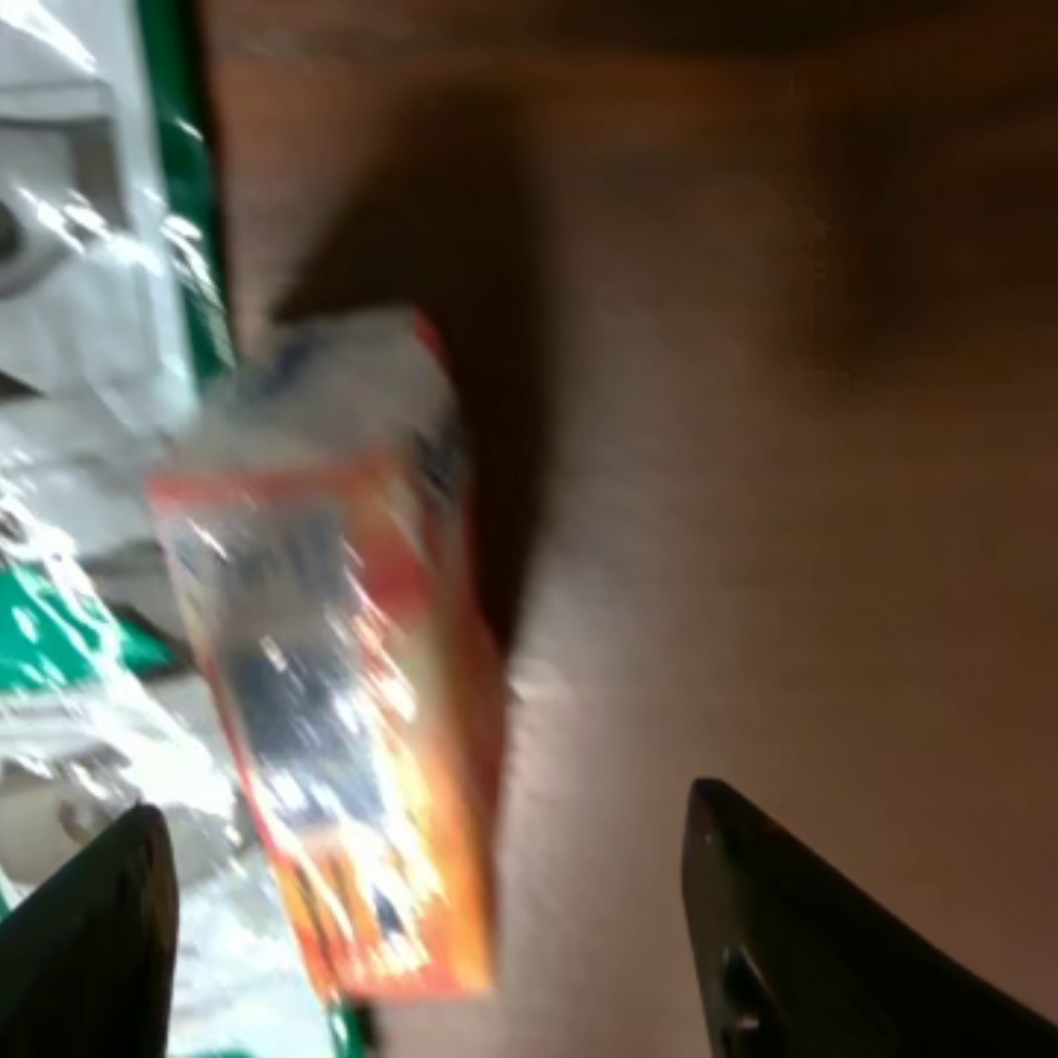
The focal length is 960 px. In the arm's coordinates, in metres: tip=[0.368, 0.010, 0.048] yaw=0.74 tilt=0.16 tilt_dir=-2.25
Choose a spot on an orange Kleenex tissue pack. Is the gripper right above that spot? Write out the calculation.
Orange Kleenex tissue pack: at (312, 480)
Where the gripper would land: (416, 812)
Gap right in the picture ≈ -0.009 m
Gap up in the picture ≈ 0.039 m
Picture right, in the arm's axes = (cos(yaw), sin(yaw)) = (cos(0.74), sin(0.74)) = (0.738, 0.674)
Picture up, in the arm's axes = (-sin(yaw), cos(yaw)) = (-0.674, 0.738)
Move = gap right · picture right + gap up · picture up = -0.009 · (0.738, 0.674) + 0.039 · (-0.674, 0.738) = (-0.033, 0.023) m
New position = tip + move = (0.368, 0.010) + (-0.033, 0.023) = (0.335, 0.033) m
Distance to move = √((-0.033)² + 0.023²) = 0.040 m
Lined up (within 0.02 m)? 0.040 ≥ 0.02, so no
